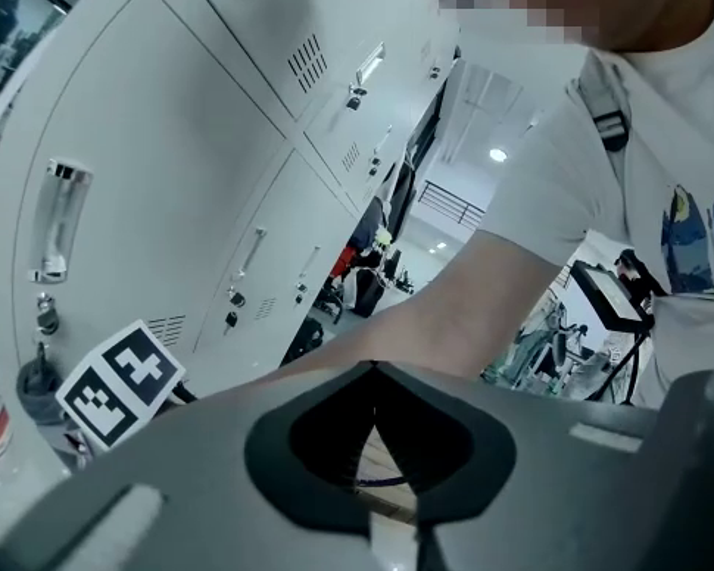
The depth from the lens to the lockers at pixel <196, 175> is 20cm.
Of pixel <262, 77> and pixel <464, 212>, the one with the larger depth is pixel <464, 212>.
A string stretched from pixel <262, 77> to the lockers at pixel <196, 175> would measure 14cm.
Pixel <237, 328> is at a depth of 47cm.
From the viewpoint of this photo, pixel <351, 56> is 26cm away.
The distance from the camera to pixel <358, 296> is 197cm.
